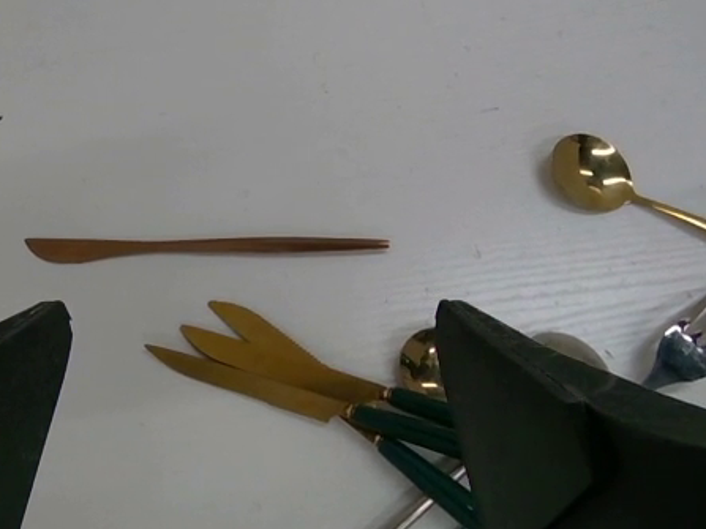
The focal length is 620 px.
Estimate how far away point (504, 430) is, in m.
0.104
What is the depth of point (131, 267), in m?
0.352
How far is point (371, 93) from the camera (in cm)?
36.9
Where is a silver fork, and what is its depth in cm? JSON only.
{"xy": [702, 330], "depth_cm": 29.1}
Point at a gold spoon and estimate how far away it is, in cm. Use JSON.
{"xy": [596, 168], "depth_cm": 31.6}
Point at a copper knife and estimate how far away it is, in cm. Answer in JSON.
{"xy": [204, 245], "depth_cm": 34.9}
